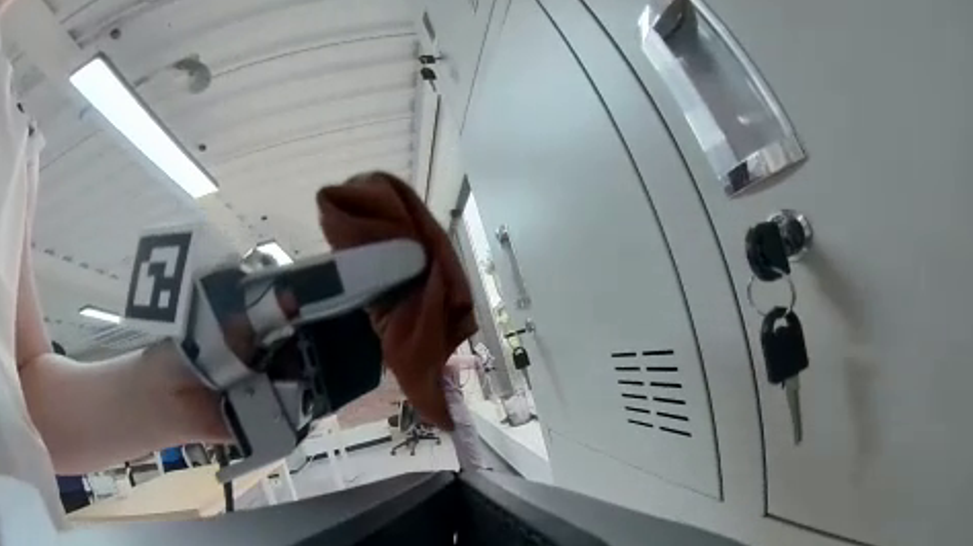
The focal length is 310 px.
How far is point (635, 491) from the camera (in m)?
0.228
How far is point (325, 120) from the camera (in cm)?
188.6
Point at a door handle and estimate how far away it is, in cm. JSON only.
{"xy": [501, 235], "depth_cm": 38.2}
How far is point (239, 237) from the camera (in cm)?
277.9
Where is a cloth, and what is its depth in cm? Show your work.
Pixel: (419, 325)
Edge pixels: (370, 317), (463, 273)
Size in the image = √((463 - 370)² + (317 - 273)²) = 103 px
Real size ≈ 6.0 cm
Distance = focal length · real size / size in the image = 310 · 6.0 / 103 = 18.1 cm
